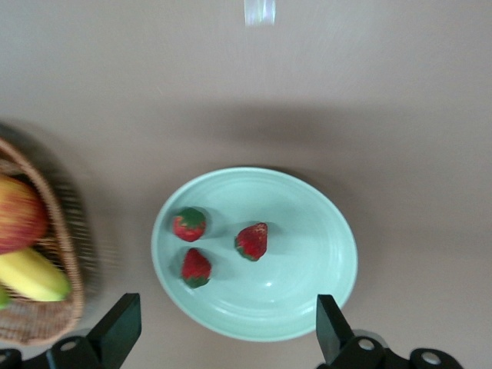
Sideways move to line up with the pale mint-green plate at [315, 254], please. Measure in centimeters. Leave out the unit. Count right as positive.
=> +7.7
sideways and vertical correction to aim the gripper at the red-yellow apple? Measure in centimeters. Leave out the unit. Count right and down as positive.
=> [-20.2, -2.1]
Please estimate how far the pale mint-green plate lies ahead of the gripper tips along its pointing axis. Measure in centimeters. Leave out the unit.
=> 13.3
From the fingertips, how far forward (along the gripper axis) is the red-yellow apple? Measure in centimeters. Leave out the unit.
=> 10.6
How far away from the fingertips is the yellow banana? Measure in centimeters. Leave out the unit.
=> 26.0
